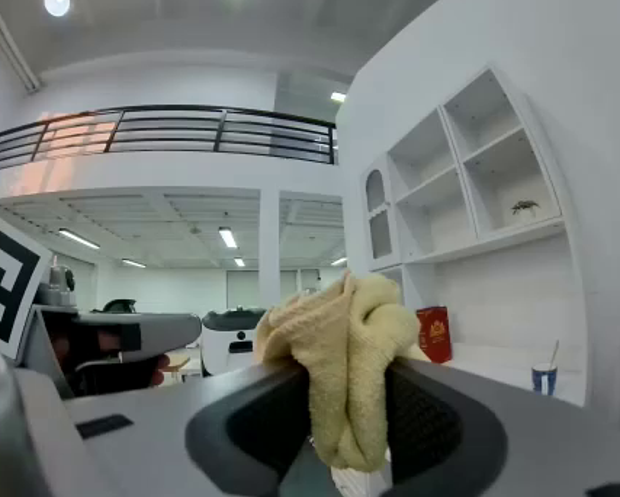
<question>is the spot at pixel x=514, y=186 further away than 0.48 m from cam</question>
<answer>yes</answer>
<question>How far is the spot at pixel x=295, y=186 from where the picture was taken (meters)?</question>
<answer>The camera sees the spot at pixel x=295, y=186 at a depth of 2.551 m.</answer>
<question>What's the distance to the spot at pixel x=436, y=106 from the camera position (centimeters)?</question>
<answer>From the viewpoint of this photo, the spot at pixel x=436, y=106 is 74.7 cm away.</answer>
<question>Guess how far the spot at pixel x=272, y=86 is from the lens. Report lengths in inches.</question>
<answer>The estimated depth of the spot at pixel x=272, y=86 from the camera is 123.4 in.</answer>
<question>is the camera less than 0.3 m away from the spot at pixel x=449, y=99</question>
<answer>no</answer>
